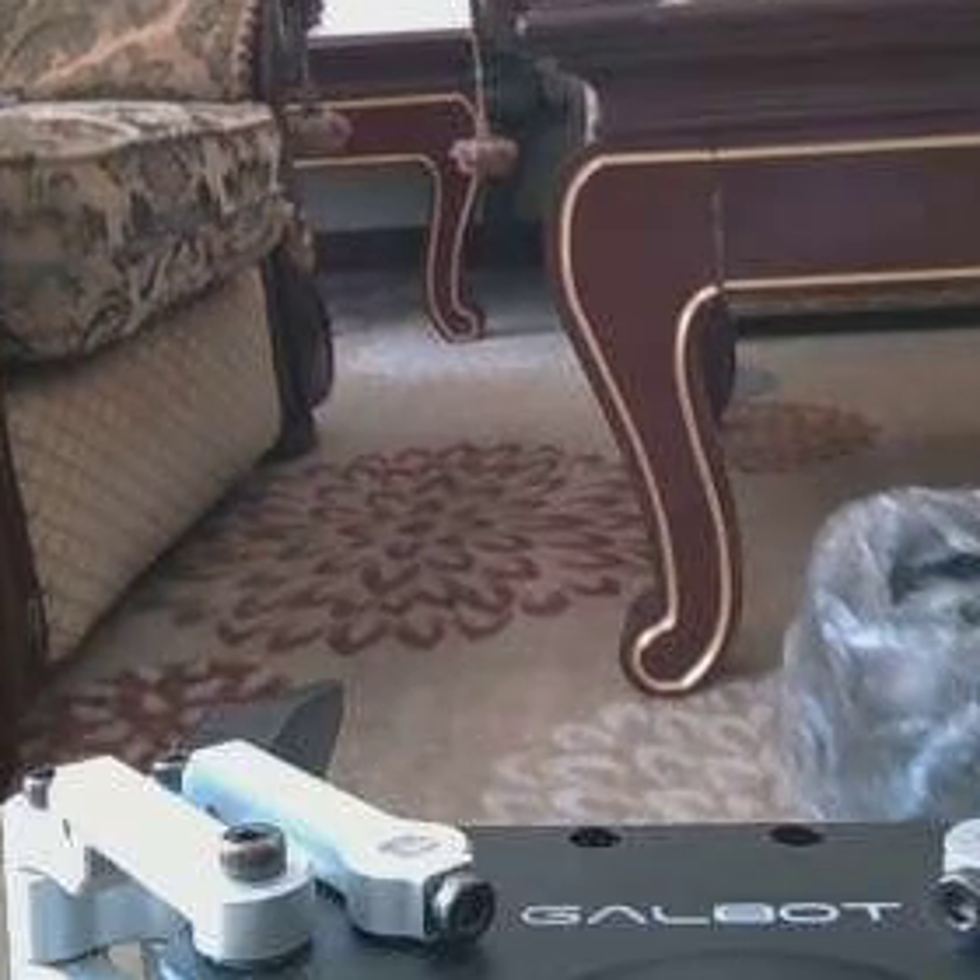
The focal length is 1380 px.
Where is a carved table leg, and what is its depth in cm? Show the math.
Pixel: (631, 232)
Edge pixels: (627, 159), (669, 690)
Span in the image = √((669 − 627)² + (690 − 159)²) = 533 px
Actual span ≈ 40.2 cm
Distance = focal length × actual span / span in the image = 1380 × 40.2 / 533 = 104.1 cm
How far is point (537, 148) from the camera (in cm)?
238.2
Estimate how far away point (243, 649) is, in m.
1.19
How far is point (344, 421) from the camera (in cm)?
186.0
